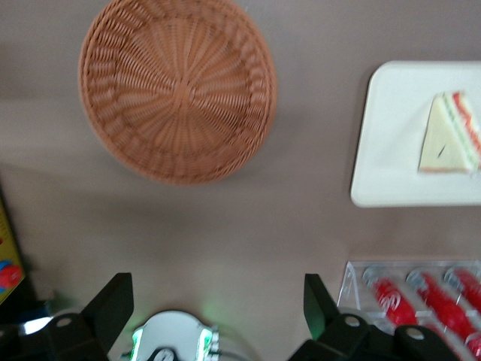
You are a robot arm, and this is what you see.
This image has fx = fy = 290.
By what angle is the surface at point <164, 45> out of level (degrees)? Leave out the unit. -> 3
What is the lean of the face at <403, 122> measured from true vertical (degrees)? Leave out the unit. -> 90
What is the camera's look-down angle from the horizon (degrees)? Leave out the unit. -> 66
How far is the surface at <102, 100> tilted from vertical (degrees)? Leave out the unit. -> 34
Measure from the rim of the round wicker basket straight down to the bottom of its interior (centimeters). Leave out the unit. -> 4.6
